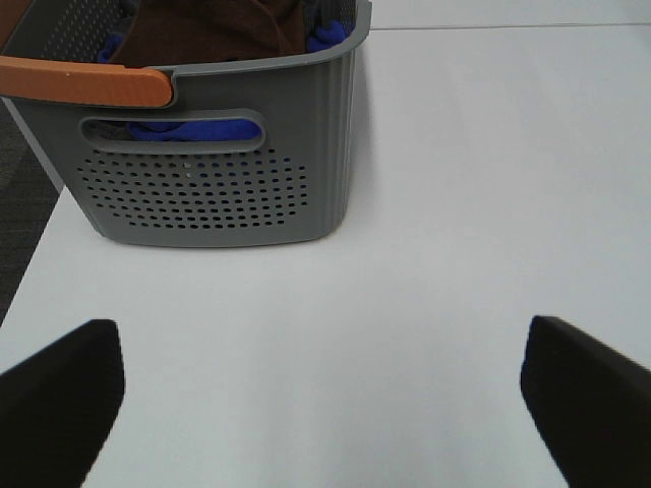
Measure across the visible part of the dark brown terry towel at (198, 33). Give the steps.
True span ≈ 17.9 cm
Endpoints: (129, 33), (304, 33)
Apparent span = 304 - 129 = 175 px
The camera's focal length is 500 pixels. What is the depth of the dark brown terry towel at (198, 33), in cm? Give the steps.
Distance from the camera = focal length · true span / apparent span = 500 · 17.9 / 175 = 51.1 cm
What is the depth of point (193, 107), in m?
0.317
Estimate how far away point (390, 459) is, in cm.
33.0
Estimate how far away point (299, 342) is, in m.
0.386
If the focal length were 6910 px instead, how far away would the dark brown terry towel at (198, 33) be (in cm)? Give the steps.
Distance from the camera = focal length · true span / apparent span = 6910 · 17.9 / 175 = 706.8 cm
